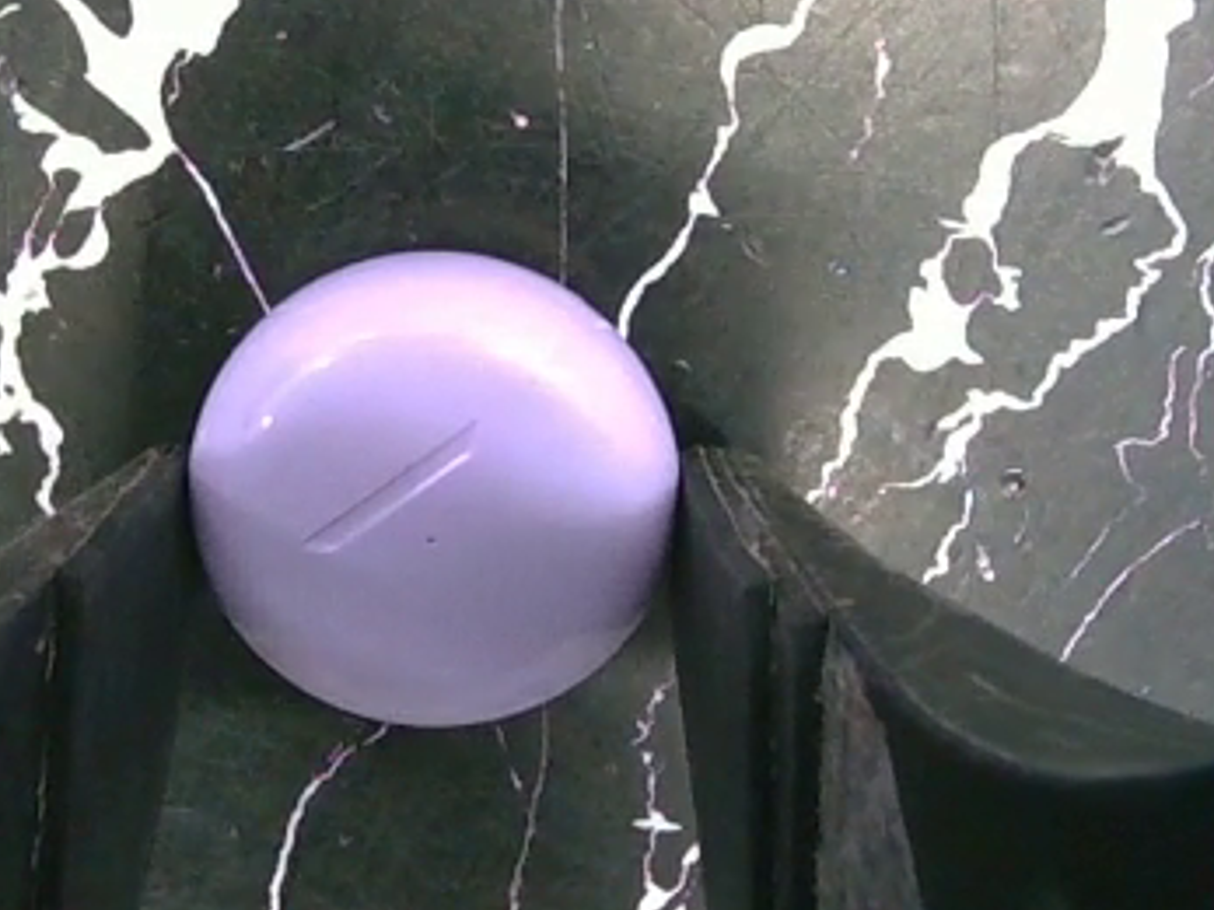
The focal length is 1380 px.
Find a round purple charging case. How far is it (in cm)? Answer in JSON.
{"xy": [435, 463], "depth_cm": 13.0}
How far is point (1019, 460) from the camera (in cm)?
15.2
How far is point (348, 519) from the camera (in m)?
0.132
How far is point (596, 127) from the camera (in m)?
0.141
